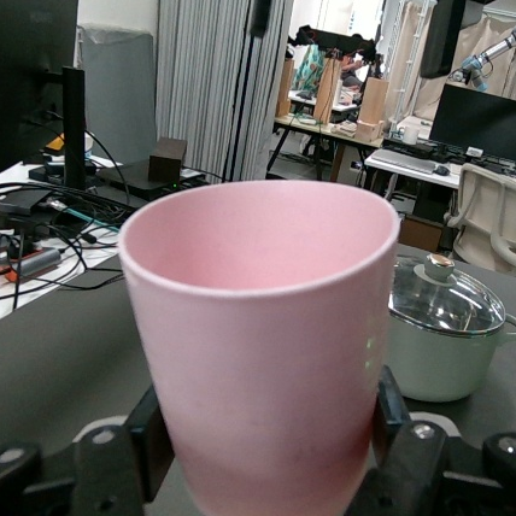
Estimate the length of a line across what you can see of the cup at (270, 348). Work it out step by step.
Real size ~ 5.5 cm
Endpoints: (144, 348), (383, 348)
Size in pixels = 383 - 144 = 239 px
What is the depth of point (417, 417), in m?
0.13
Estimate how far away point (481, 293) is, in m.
0.74
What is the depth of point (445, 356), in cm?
64.8
